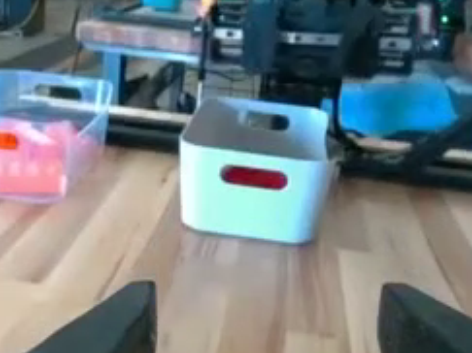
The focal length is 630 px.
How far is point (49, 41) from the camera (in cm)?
454.4
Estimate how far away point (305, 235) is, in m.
0.56
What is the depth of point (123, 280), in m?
0.47
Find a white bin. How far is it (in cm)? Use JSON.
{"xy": [259, 167], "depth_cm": 53.3}
